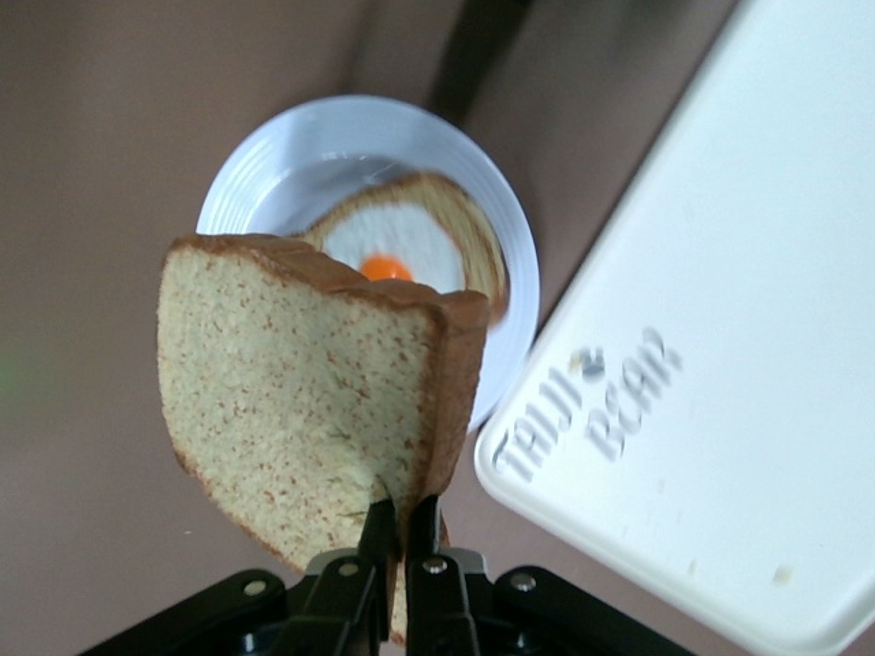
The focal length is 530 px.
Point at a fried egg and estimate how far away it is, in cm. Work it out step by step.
Pixel: (384, 239)
Endpoints: (334, 230), (460, 254)
Apparent size = √((460 - 334)² + (254 - 230)²) = 128 px
Real size ≈ 7.4 cm
Distance from the camera = focal length · real size / apparent size = 530 · 7.4 / 128 = 30.6 cm
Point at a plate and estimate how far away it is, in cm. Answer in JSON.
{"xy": [326, 149], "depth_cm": 30.9}
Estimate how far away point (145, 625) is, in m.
0.10
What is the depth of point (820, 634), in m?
0.34
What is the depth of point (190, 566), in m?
0.44
